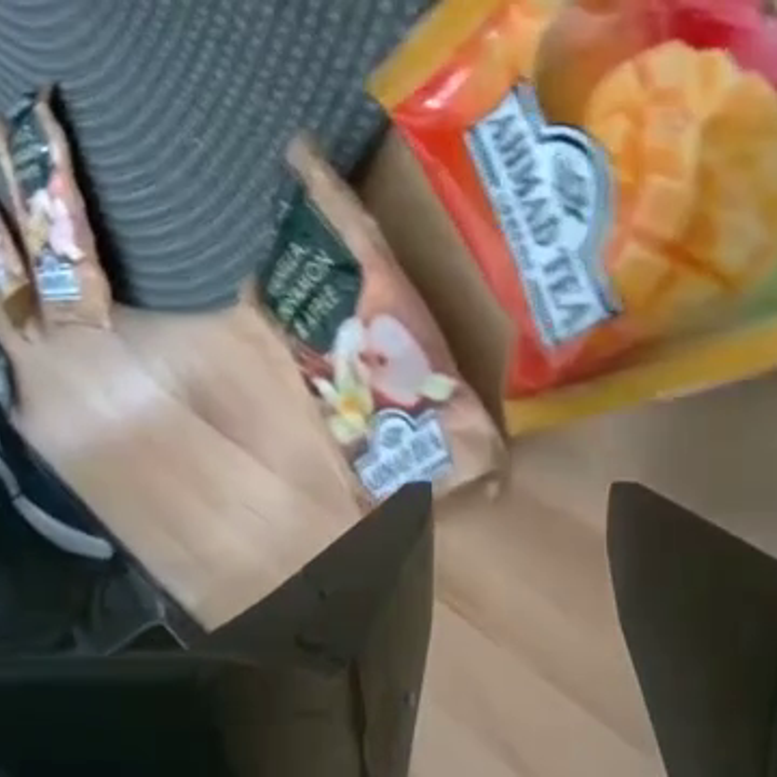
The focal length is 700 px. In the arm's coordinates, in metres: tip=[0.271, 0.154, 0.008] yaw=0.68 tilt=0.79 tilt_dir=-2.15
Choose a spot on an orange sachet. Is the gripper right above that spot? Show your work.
Orange sachet: pixel (683, 175)
Spot straight below the gripper: (591, 462)
Error right in the image ≈ 0.013 m
Error up in the image ≈ 0.053 m
Image right, in the arm's axes = (cos(yaw), sin(yaw)) = (cos(0.68), sin(0.68)) = (0.778, 0.629)
Image up, in the arm's axes = (-sin(yaw), cos(yaw)) = (-0.629, 0.778)
Move = error right × image right + error up × image up = 0.013 × (0.778, 0.629) + 0.053 × (-0.629, 0.778) = (-0.023, 0.049) m
New position = tip + move = (0.271, 0.154) + (-0.023, 0.049) = (0.248, 0.203) m
Distance to move = √((-0.023)² + 0.049²) = 0.054 m
Lined up (within 0.02 m)? 0.054 ≥ 0.02, so no
